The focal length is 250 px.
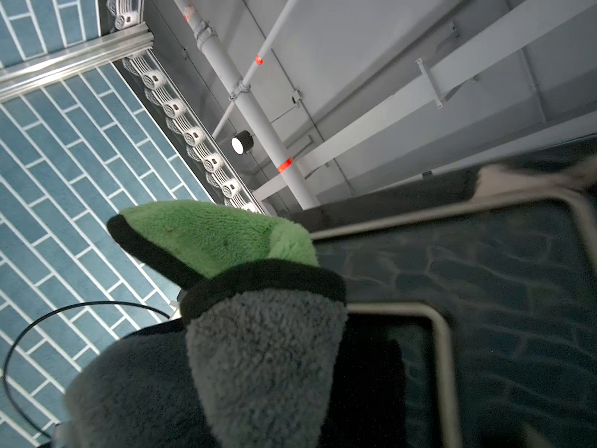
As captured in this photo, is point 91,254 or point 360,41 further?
point 360,41

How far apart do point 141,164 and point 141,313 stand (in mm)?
325

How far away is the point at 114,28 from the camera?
0.55m

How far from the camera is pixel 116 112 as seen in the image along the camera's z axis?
1.818 ft

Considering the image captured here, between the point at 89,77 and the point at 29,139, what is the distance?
0.607 feet

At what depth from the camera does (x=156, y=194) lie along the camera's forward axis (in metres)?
0.57

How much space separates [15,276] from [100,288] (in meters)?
0.14

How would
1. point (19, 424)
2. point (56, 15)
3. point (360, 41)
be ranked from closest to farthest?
point (19, 424), point (56, 15), point (360, 41)

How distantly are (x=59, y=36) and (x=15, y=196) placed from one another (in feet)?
1.03

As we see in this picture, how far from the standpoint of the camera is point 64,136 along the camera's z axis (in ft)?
1.60

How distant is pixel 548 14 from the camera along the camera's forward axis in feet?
4.04

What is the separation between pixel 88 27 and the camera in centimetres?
50.2

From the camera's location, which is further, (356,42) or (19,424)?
(356,42)

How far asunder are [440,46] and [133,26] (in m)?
1.94

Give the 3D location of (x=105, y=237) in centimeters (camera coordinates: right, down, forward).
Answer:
(-42.2, 2.8, 49.5)

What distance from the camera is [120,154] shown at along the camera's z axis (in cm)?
54.2

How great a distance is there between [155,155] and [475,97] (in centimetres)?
212.8

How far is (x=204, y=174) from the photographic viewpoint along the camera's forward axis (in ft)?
2.12

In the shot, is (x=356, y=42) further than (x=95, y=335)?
Yes

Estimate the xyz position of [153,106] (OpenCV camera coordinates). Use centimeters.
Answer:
(-36.7, -27.5, 60.3)

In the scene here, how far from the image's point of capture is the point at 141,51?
605 millimetres

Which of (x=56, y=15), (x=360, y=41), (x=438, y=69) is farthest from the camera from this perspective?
(x=360, y=41)

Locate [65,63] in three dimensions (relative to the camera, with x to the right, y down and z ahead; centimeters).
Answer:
(-50.1, -32.4, 49.6)
